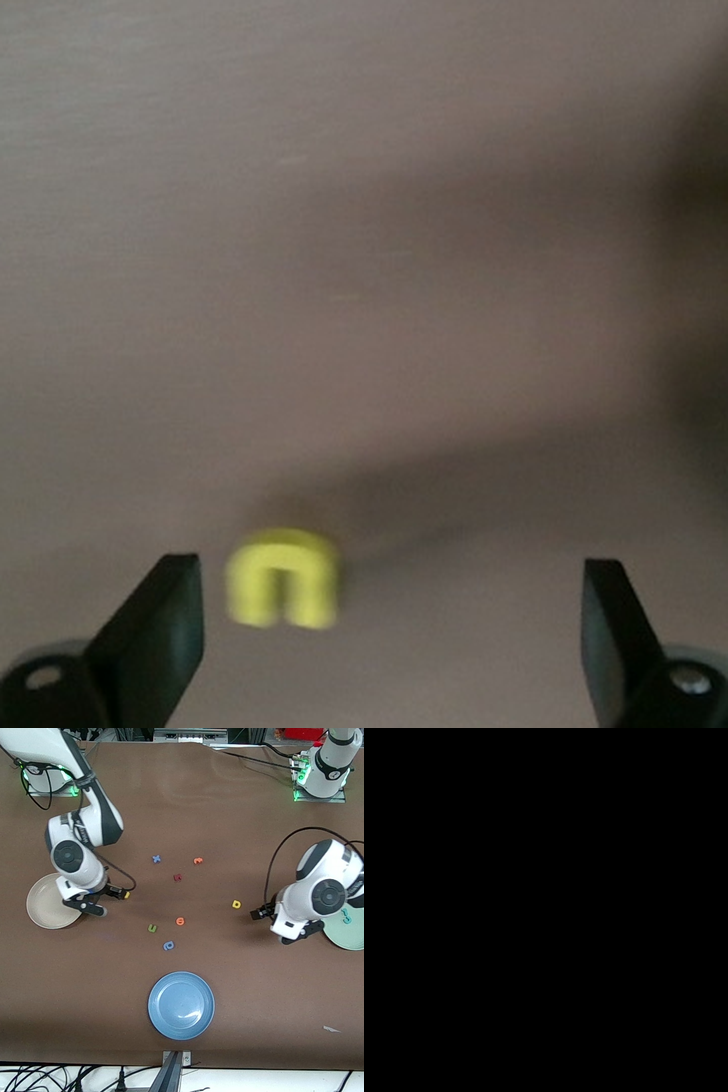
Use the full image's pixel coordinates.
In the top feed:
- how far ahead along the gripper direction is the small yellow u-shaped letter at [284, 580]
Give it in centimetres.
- About 3.8cm.
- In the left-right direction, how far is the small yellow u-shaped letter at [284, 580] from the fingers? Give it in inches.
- 1.3in left.
